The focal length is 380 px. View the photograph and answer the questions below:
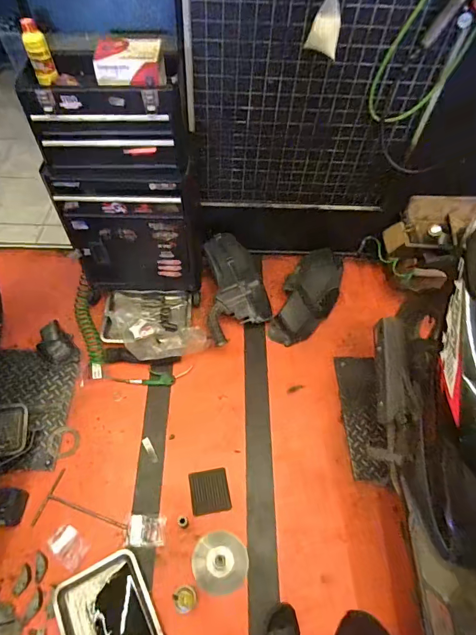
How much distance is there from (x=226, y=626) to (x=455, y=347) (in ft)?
3.448

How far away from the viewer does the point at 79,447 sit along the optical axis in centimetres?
139.1

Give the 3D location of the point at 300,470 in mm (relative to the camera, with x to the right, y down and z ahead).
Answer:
(234, 583, 1416)

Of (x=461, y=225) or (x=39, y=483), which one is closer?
(x=39, y=483)

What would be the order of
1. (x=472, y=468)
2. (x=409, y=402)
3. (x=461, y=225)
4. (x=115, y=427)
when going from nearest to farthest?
(x=472, y=468) → (x=409, y=402) → (x=115, y=427) → (x=461, y=225)

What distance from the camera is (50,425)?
4.686 feet

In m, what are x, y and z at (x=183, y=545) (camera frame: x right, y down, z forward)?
(-0.184, 0.773, 1.233)

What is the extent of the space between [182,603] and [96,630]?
0.357 m

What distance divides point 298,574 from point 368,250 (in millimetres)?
1415

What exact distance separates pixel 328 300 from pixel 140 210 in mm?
938

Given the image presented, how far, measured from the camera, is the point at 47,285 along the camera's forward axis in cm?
179.9

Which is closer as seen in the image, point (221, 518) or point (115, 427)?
point (221, 518)

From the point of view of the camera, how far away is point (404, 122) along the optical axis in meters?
1.524

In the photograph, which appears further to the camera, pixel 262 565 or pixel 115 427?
pixel 115 427

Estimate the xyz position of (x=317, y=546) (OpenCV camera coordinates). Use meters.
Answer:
(0.272, 0.790, 1.274)

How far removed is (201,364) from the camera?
5.153 ft

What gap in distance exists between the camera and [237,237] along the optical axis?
5.943 ft

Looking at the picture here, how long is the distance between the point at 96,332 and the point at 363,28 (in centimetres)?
147.6

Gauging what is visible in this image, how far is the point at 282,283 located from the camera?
185.1cm

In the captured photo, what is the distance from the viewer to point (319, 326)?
5.568 feet

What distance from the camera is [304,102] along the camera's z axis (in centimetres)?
145.8

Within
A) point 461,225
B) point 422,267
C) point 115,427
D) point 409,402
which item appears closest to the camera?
point 409,402

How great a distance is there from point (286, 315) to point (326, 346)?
8.96 inches
